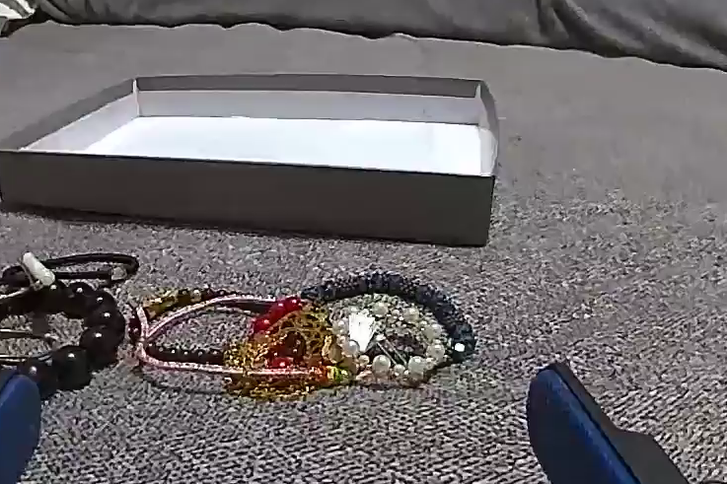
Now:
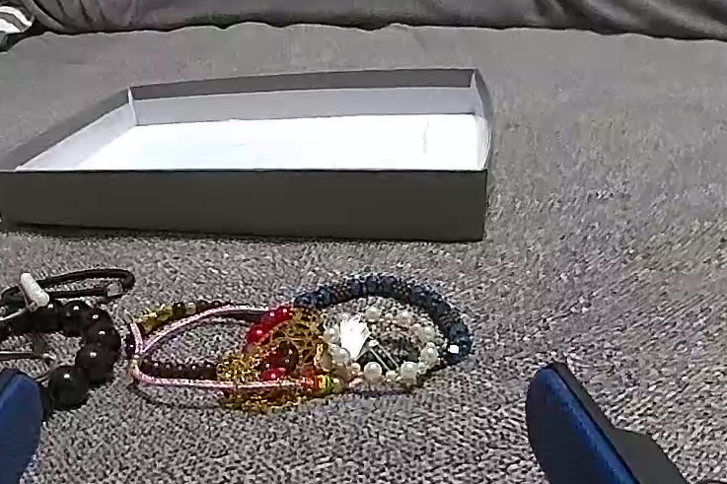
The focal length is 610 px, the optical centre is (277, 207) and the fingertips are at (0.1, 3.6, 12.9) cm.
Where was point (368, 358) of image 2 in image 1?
[376, 351]
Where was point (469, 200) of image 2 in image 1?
[474, 205]
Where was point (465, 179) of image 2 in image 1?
[471, 185]
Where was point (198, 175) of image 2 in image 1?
[205, 166]
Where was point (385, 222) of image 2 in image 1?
[390, 222]
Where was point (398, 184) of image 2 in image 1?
[404, 185]
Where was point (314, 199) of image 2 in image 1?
[319, 195]
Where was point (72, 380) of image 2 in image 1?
[76, 361]
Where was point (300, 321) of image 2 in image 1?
[309, 313]
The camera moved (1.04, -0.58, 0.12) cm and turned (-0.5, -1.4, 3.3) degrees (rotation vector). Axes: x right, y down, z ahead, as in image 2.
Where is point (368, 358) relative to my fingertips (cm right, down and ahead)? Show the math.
Same point in image 1: (376, 351)
Lens distortion: small
Corrected for the turn = (376, 351) rotated by (0.5, 1.4, -3.3) degrees = (399, 340)
Parallax in x = 399 - 368 = 31 px
Pixels from centre = 399 - 277 = 122 px
Depth = (focal length * move right - pixels from centre * move ahead) / parallax = (610 * 1.04 - 122 * 0.12) / 31 = (634.4 - 14.64) / 31 = 619.76 / 31 = 20.0 cm
Right of the camera: about 3.1 cm
Down from the camera: about 5.1 cm
From the fingertips = (right, down, depth) - fingertips = (3.1, 5.1, 20.0) - (0.1, 3.6, 12.9) = (3.0, 1.5, 7.1) cm
If I closed now, would that point be between the fingertips? no
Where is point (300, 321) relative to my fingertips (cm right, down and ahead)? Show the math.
Same point in image 1: (309, 313)
Lens distortion: small
Corrected for the turn = (309, 313) rotated by (0.5, 1.4, -3.3) degrees = (330, 305)
Parallax in x = 330 - 300 = 30 px
Pixels from centre = 330 - 277 = 53 px
Depth = (focal length * move right - pixels from centre * move ahead) / parallax = (610 * 1.04 - 53 * 0.12) / 30 = (634.4 - 6.36) / 30 = 628.04 / 30 = 20.9 cm
Right of the camera = (x - centre x) * depth / focal length = (300 - 277) * 20.9 / 610 = 0.8 cm
Down from the camera = (y - centre y) * depth / focal length = (321 - 207) * 20.9 / 610 = 3.9 cm
From the fingertips = (right, down, depth) - fingertips = (0.8, 3.9, 20.9) - (0.1, 3.6, 12.9) = (0.7, 0.3, 8.0) cm
If I closed now, would that point be between the fingertips? no
